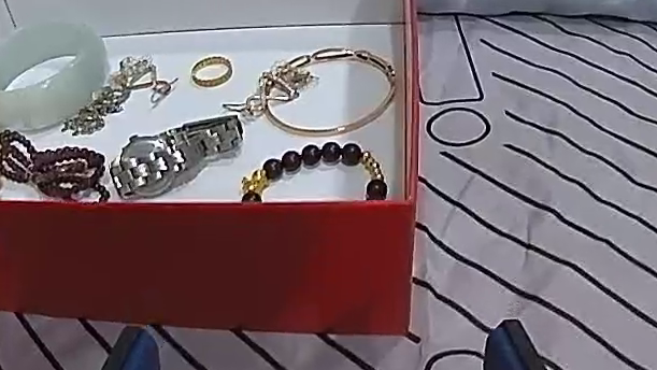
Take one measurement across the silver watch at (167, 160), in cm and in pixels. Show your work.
Physical size ≈ 5.6 cm
Edge pixels: (111, 176), (241, 141)
Apparent size = √((241 − 111)² + (176 − 141)²) = 135 px
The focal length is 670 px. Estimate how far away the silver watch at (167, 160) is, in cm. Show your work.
Depth = focal length × physical size ÷ apparent size = 670 × 5.6 ÷ 135 = 27.8 cm
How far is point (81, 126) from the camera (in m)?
0.30
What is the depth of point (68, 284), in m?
0.21
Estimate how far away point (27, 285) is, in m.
0.21
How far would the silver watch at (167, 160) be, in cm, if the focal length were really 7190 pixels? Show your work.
Depth = focal length × physical size ÷ apparent size = 7190 × 5.6 ÷ 135 = 298.3 cm
